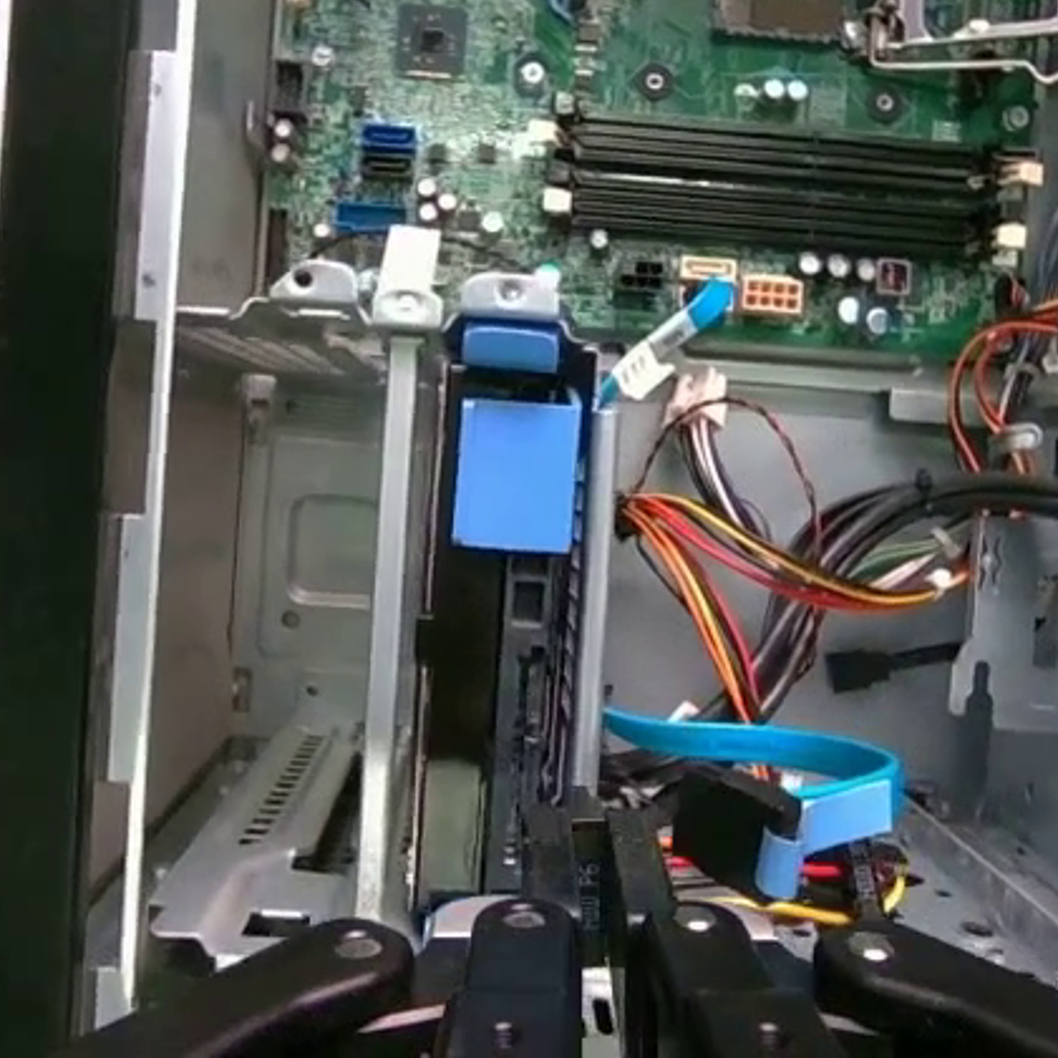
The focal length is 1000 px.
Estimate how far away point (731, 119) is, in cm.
31.7
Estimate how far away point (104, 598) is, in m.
0.160
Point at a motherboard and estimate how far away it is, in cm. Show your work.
Position in the image: (595, 64)
Edges: (270, 103), (1034, 103)
Size in the image = 1034 − 270 = 764 px
Physical size ≈ 24.3 cm
Depth = focal length × physical size ÷ size in the image = 1000 × 24.3 ÷ 764 = 31.8 cm
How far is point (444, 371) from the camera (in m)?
0.179
